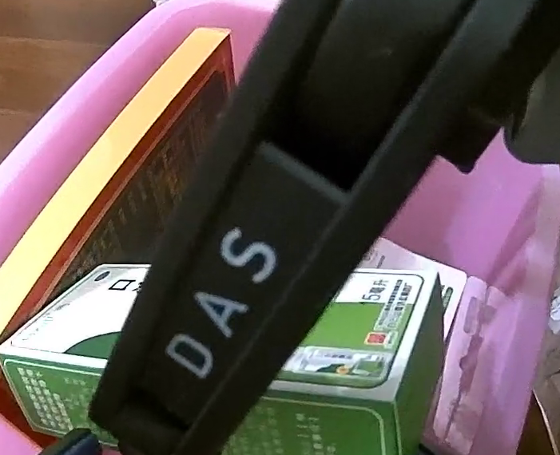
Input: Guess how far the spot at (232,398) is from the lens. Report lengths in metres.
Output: 0.066 m
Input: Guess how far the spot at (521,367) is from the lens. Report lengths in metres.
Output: 0.164 m
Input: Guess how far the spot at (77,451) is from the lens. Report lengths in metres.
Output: 0.113 m
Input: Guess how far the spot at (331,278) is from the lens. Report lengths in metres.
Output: 0.057 m
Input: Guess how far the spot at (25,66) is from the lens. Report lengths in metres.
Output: 0.750 m
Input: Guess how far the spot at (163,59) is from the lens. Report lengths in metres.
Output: 0.234 m
